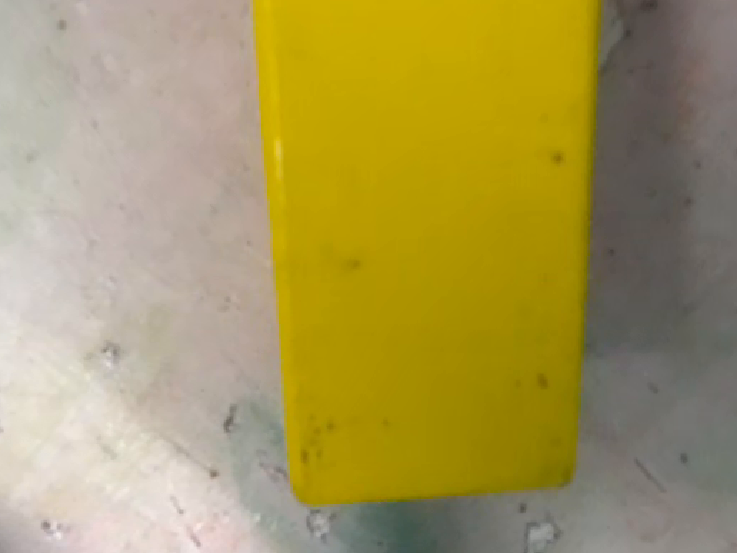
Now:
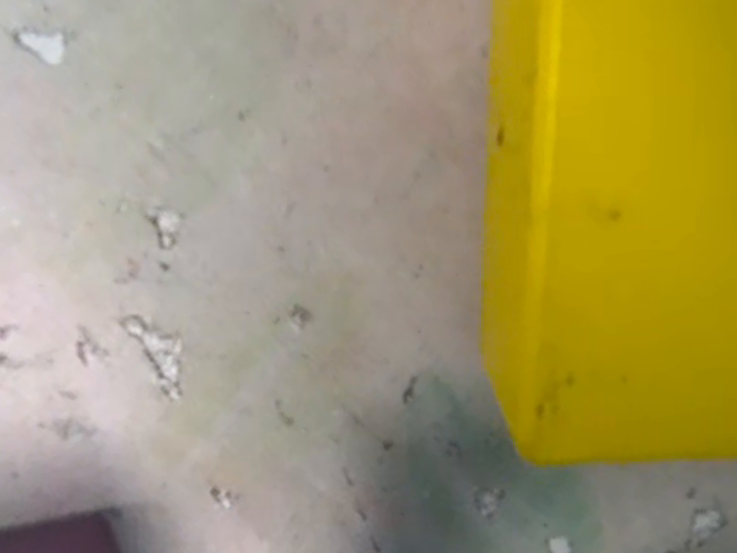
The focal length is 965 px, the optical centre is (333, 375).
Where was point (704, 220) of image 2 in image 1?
[445, 265]
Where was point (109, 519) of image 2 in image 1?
out of view
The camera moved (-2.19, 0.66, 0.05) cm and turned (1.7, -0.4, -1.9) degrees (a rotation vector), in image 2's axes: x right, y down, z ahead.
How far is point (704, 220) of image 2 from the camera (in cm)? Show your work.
In image 1: (445, 265)
Lens distortion: small, but non-square pixels can throw off triangulation
Depth by eye ≈ 8.5 cm
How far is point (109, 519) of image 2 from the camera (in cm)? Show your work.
In image 1: out of view, so can't triangulate
Depth by eye ≈ 12.5 cm
